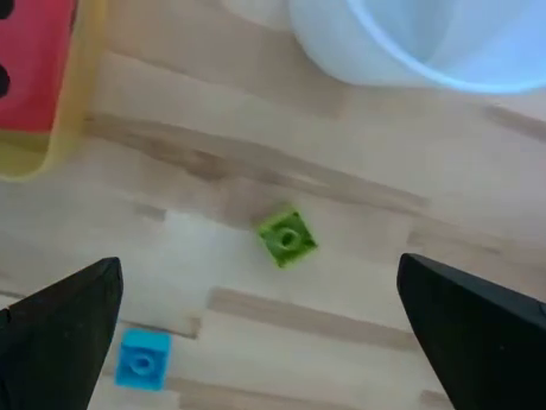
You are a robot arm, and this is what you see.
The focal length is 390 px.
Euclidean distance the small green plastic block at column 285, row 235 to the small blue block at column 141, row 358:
13 centimeters
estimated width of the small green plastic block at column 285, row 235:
3 centimeters
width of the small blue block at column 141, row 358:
3 centimeters
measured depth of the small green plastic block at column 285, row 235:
25 centimeters
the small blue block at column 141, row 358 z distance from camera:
26 centimeters
